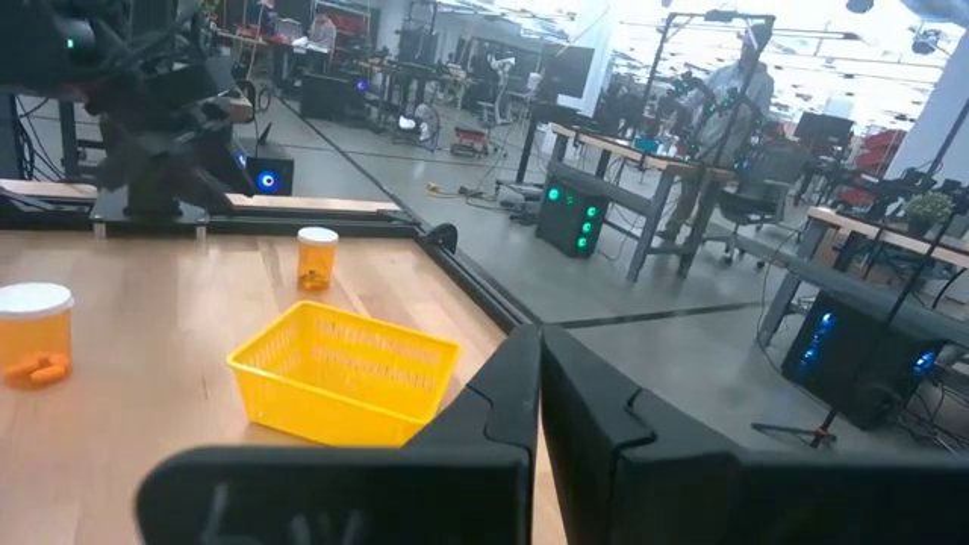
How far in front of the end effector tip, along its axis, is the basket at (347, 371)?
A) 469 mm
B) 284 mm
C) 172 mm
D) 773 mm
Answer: B)
